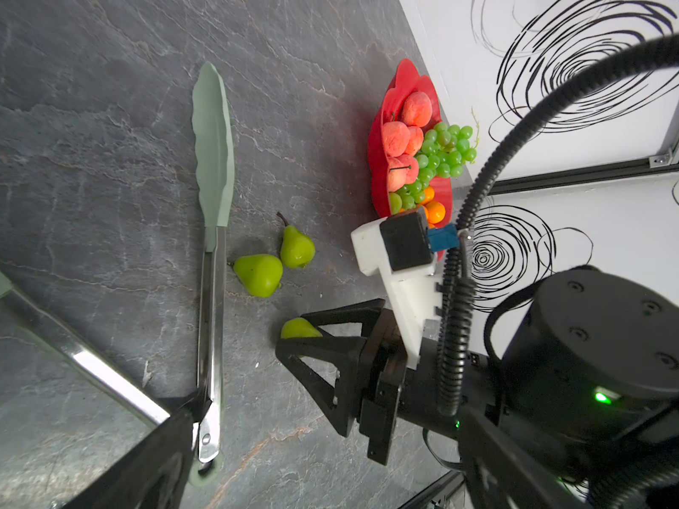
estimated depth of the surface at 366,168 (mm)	370
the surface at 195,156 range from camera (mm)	187
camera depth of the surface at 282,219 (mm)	250
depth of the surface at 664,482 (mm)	133
